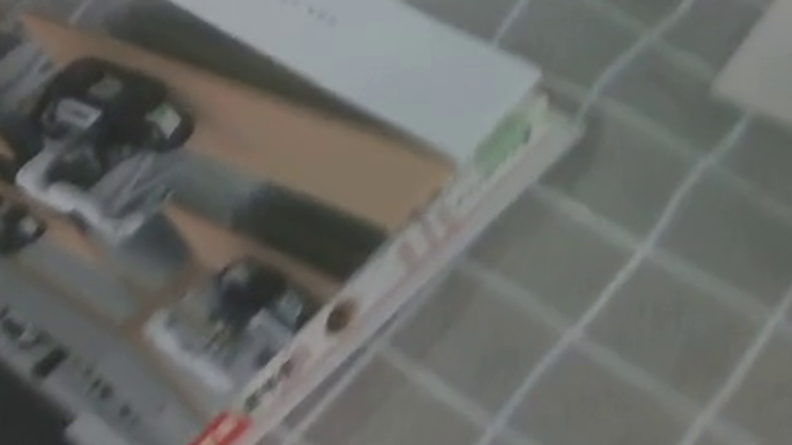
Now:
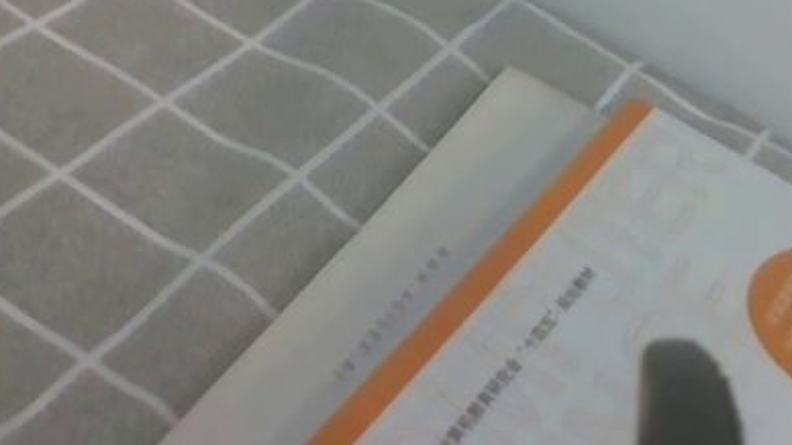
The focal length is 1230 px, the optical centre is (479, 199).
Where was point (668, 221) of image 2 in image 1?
out of view
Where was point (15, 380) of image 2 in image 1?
out of view
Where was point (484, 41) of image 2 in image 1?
out of view
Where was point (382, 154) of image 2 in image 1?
out of view
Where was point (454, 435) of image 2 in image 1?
out of view
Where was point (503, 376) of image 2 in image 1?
out of view
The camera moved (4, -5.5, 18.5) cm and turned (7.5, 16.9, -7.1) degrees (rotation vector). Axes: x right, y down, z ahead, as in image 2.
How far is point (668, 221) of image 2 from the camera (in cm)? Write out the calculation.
Match in image 1: out of view, so can't triangulate
Depth by eye ~ 31.7 cm
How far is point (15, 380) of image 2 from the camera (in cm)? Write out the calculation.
Match in image 1: out of view, so can't triangulate
Depth by eye ~ 26.8 cm
